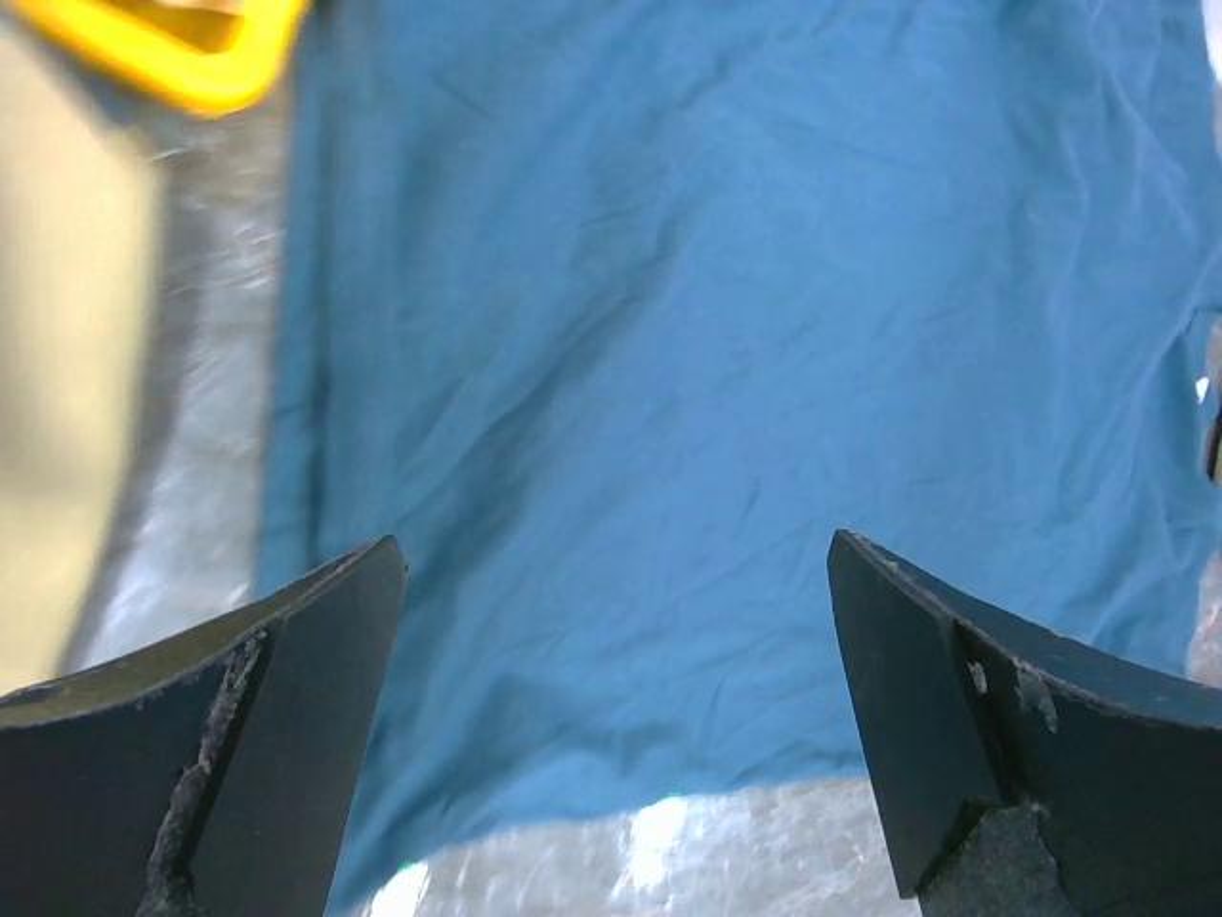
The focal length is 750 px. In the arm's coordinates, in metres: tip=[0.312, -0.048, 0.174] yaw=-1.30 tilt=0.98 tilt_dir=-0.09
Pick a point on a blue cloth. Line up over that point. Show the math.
Blue cloth: at (673, 291)
Spot straight below the gripper: (423, 513)
Offset right in the image: about 0.115 m
Offset up in the image: about 0.099 m
Image right, in the arm's axes = (cos(yaw), sin(yaw)) = (cos(-1.30), sin(-1.30)) = (0.267, -0.964)
Image up, in the arm's axes = (-sin(yaw), cos(yaw)) = (0.964, 0.267)
Move = offset right * image right + offset up * image up = 0.115 * (0.267, -0.964) + 0.099 * (0.964, 0.267) = (0.126, -0.084) m
Goal = tip + move = (0.312, -0.048) + (0.126, -0.084) = (0.438, -0.132) m
Distance to move = sqrt(0.126^2 + (-0.084)^2) = 0.151 m
Already lined up (within 0.02 m)? 0.151 >= 0.02, so no
